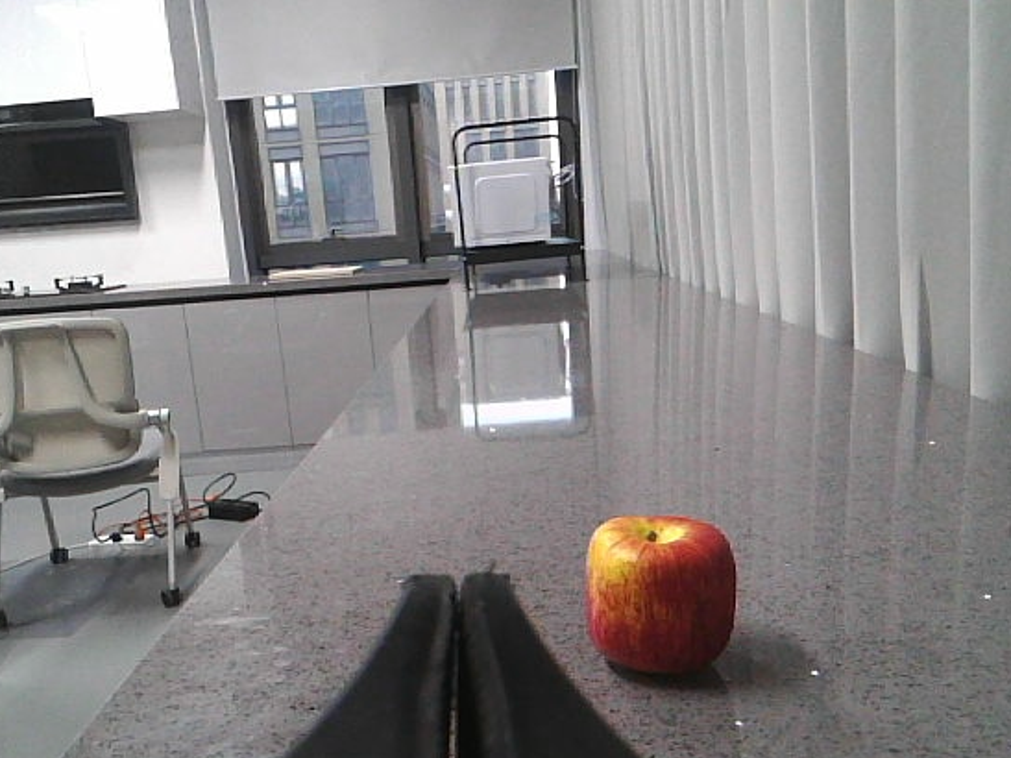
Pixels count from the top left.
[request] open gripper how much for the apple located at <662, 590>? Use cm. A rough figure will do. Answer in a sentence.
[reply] Width-wise, the apple located at <662, 590> comes in at 6 centimeters.
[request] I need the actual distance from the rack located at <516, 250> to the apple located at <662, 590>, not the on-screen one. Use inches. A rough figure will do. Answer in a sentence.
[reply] The rack located at <516, 250> and the apple located at <662, 590> sit about 88 inches from each other.
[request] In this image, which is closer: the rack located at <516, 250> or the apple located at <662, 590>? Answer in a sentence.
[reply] Between the rack located at <516, 250> and the apple located at <662, 590>, the one closer to the camera is the apple.
